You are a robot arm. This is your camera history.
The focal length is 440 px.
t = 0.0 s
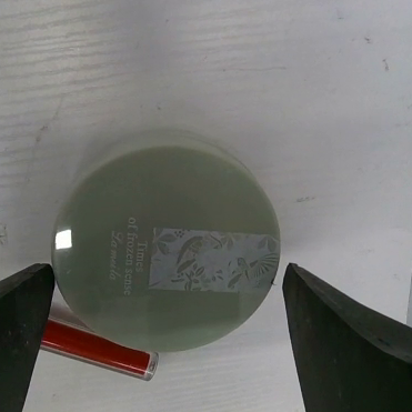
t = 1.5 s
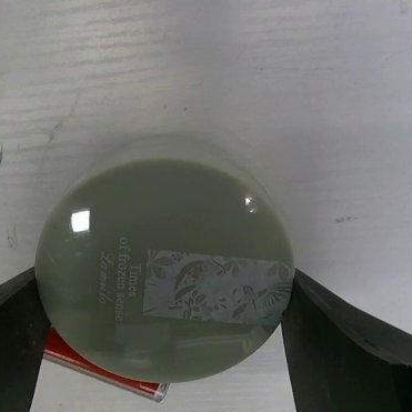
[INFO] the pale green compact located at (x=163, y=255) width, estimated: 73 mm
